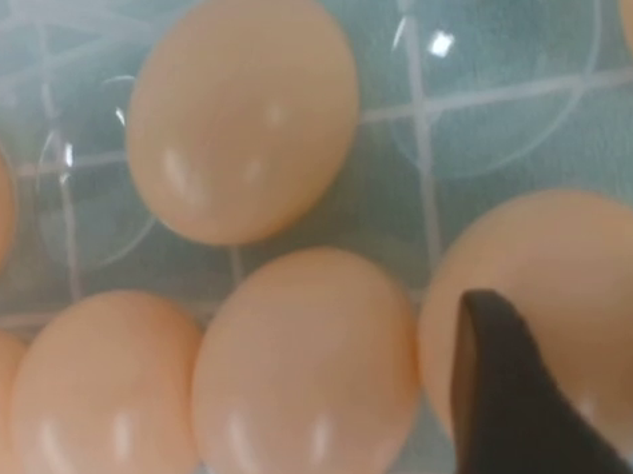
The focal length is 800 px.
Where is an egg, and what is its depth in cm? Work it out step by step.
Location: (242, 115)
Endpoints: (157, 215), (329, 14)
Span in pixels = √((329 - 157)² + (215 - 14)²) = 265 px
True span ≈ 5.1 cm
Depth = focal length × true span / span in pixels = 800 × 5.1 / 265 = 15.4 cm
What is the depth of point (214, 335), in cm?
15.6
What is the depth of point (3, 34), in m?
0.219
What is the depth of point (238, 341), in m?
0.150
